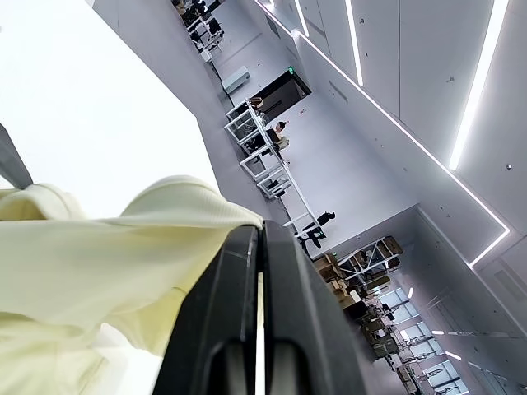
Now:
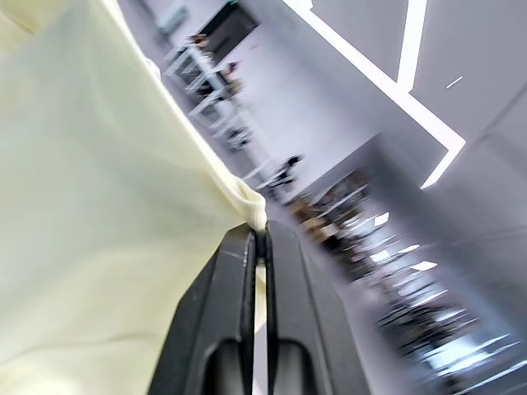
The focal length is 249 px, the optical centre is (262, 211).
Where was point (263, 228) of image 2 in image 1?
on the gripper
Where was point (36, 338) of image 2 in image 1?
out of view
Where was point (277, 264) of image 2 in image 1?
on the gripper
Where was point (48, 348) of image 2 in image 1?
out of view
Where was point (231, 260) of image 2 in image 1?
on the gripper
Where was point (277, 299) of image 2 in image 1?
on the gripper
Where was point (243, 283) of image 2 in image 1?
on the gripper
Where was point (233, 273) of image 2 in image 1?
on the gripper
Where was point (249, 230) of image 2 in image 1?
on the gripper
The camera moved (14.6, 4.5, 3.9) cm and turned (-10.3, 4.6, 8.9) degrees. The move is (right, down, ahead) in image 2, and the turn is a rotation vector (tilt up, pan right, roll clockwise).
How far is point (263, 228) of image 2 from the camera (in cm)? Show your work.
In image 1: it moves with the camera, so can't triangulate
Depth ≈ 8.7 cm
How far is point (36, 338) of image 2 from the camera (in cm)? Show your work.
In image 1: out of view, so can't triangulate
Depth ≈ 15.4 cm
